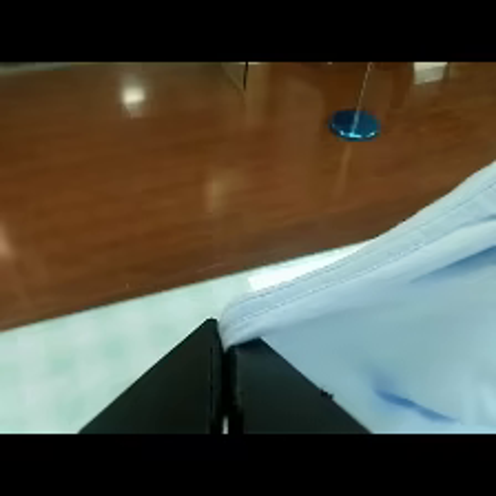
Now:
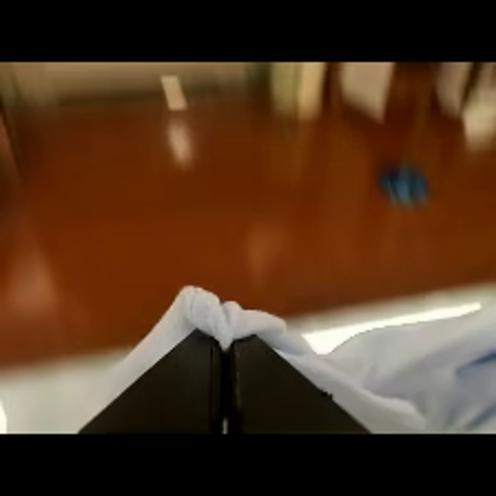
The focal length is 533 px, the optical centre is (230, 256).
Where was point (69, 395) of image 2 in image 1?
[53, 358]
